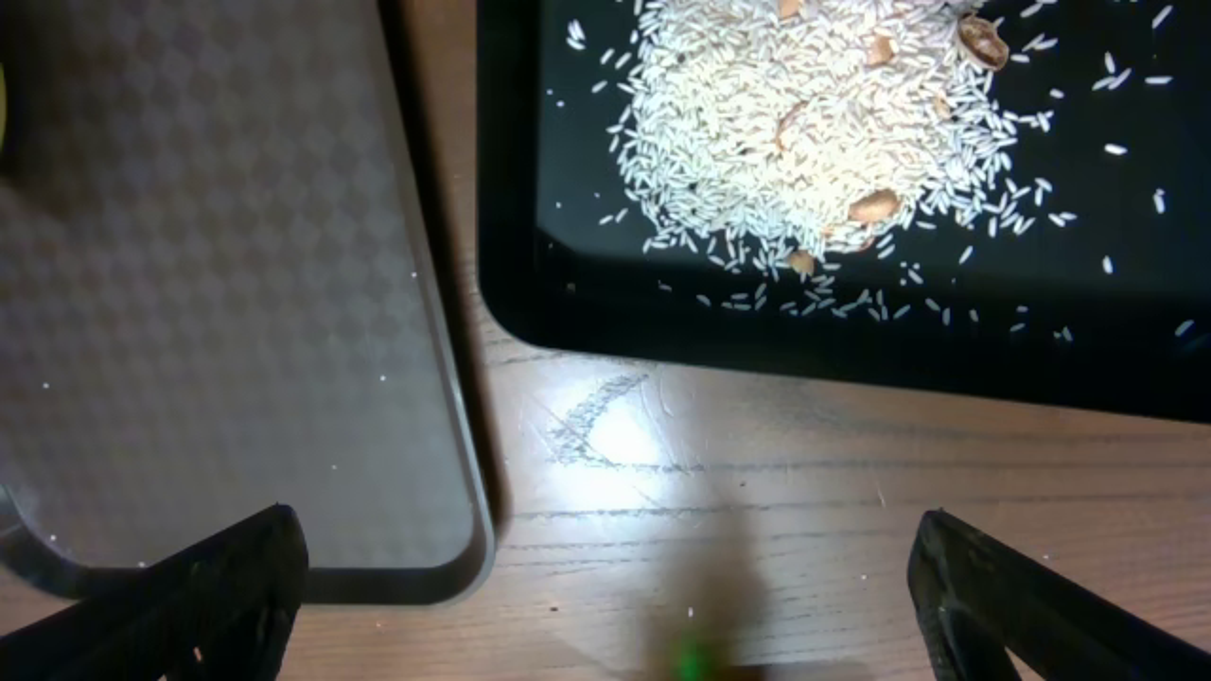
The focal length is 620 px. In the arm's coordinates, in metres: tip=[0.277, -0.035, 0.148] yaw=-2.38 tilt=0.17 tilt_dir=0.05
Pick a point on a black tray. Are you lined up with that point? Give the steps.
Black tray: at (570, 277)
Spot straight below the gripper: (654, 301)
Error right in the image ≈ -0.033 m
Error up in the image ≈ 0.008 m
Image right, in the arm's axes = (cos(yaw), sin(yaw)) = (cos(-2.38), sin(-2.38)) = (-0.724, -0.690)
Image up, in the arm's axes = (-sin(yaw), cos(yaw)) = (0.690, -0.724)
Move = error right × image right + error up × image up = -0.033 × (-0.724, -0.690) + 0.008 × (0.690, -0.724) = (0.029, 0.017) m
Goal = tip + move = (0.277, -0.035) + (0.029, 0.017) = (0.306, -0.018) m
Distance to move = √(0.029² + 0.017²) = 0.034 m
Lined up (within 0.02 m)? 0.034 ≥ 0.02, so no
